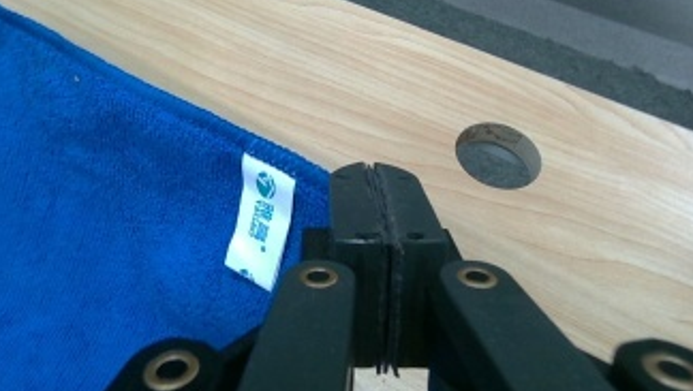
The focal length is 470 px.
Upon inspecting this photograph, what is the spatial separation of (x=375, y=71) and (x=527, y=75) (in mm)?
103

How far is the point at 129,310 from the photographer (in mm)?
212

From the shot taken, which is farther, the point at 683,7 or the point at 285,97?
the point at 683,7

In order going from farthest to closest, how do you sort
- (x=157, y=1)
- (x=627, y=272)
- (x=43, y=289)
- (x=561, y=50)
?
(x=561, y=50) > (x=157, y=1) > (x=627, y=272) > (x=43, y=289)

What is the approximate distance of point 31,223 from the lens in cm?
23.0

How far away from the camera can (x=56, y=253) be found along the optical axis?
0.224 meters

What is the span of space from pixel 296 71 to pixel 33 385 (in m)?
0.221

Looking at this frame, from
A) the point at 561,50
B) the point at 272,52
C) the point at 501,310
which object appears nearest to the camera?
the point at 501,310

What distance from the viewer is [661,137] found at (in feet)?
0.952

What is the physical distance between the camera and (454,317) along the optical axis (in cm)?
6.6

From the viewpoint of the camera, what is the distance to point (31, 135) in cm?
24.4

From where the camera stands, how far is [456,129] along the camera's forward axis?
0.284m

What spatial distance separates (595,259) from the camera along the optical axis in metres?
0.240

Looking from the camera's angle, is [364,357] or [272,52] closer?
[364,357]

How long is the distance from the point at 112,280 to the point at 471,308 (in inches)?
7.97

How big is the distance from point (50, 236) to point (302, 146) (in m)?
0.139

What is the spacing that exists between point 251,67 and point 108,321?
0.178 metres

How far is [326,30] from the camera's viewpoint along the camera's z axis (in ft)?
1.087

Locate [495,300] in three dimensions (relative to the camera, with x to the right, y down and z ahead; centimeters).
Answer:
(2.1, 1.5, 6.6)

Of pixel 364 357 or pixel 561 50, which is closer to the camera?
pixel 364 357

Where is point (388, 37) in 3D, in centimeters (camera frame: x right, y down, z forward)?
(3.0, -11.4, 33.1)

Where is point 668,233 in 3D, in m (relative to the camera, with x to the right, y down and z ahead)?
(0.169, 0.020, 0.251)

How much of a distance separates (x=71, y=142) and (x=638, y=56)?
1.416m
